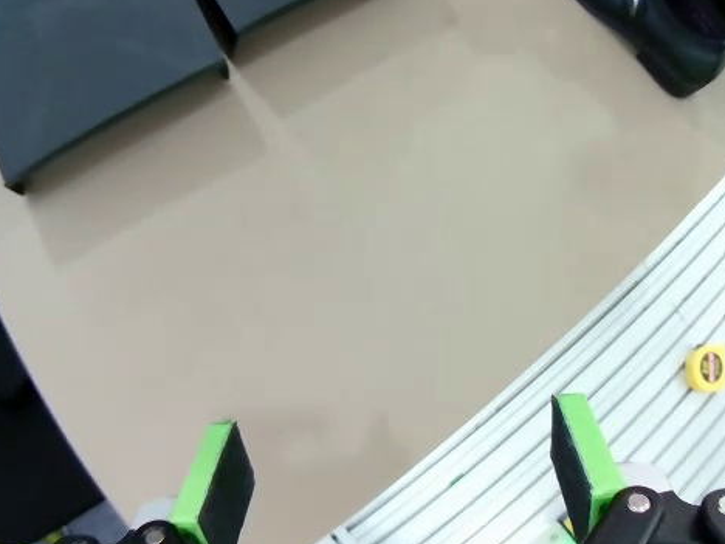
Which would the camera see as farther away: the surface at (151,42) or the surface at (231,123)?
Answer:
The surface at (231,123)
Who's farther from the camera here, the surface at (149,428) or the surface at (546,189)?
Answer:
The surface at (546,189)
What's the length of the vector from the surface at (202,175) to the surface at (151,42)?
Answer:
About 0.124 m
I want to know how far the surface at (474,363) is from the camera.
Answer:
About 0.460 m
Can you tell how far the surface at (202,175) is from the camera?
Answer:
About 0.472 m
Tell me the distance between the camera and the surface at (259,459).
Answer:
About 0.427 m
